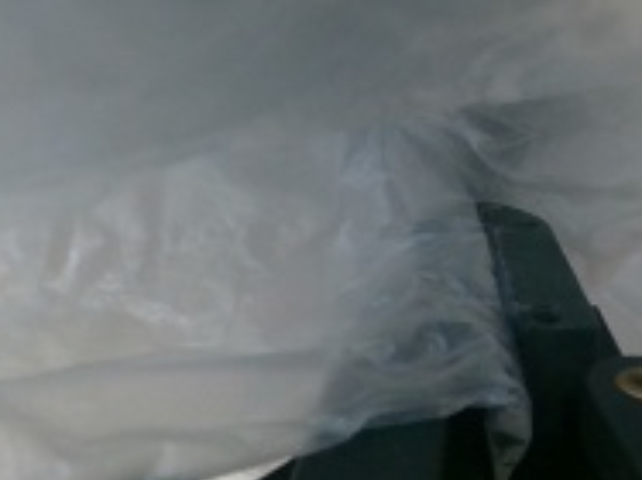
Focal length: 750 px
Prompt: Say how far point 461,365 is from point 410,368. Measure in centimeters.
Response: About 0.6 cm.

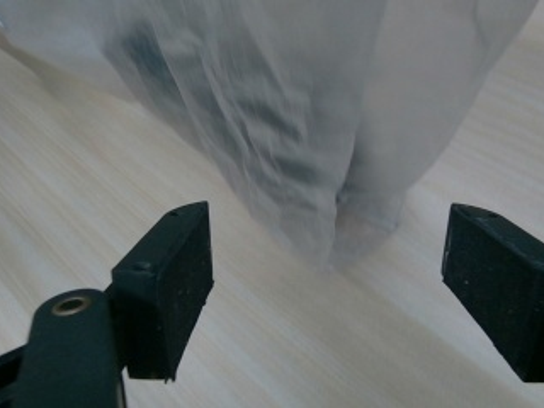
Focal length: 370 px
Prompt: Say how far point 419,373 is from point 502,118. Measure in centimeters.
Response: About 17.7 cm.

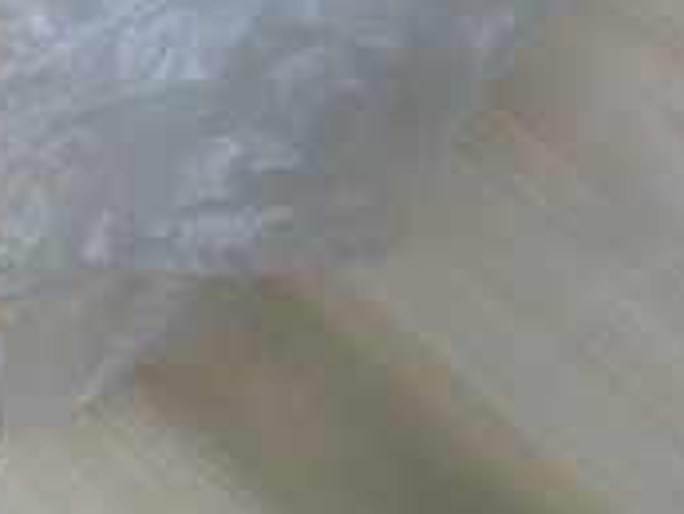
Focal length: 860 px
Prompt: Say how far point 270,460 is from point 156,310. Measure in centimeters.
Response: About 3.6 cm.

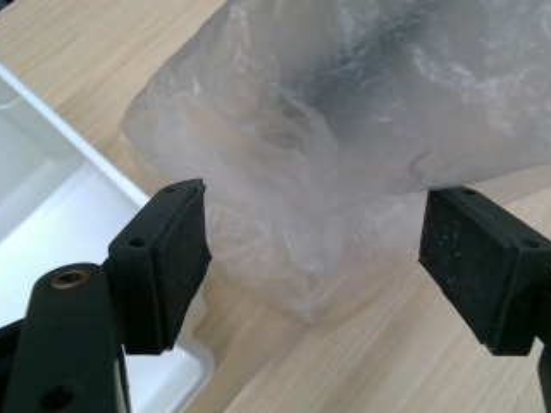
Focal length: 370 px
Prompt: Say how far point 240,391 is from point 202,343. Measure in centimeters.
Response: About 3.2 cm.

